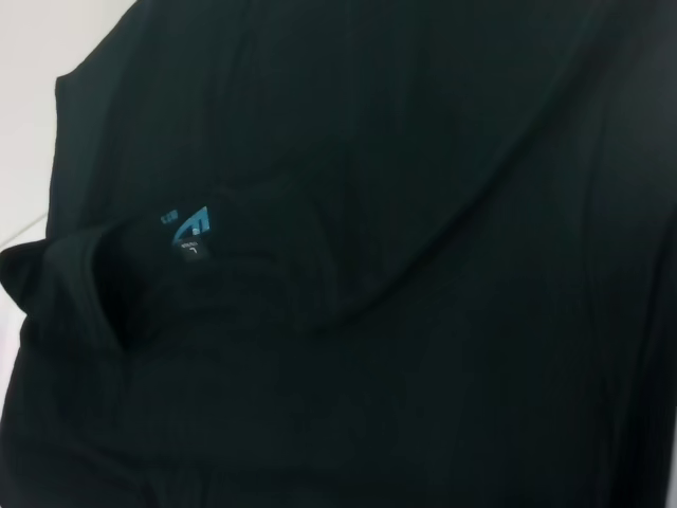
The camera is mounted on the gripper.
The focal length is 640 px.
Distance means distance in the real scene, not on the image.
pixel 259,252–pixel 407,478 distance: 14.4 centimeters
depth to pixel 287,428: 29.2 centimeters
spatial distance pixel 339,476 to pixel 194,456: 10.1 centimeters
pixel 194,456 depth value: 33.1 centimeters
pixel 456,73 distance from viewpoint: 27.7 centimeters
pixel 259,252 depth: 33.6 centimeters
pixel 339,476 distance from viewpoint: 26.4 centimeters
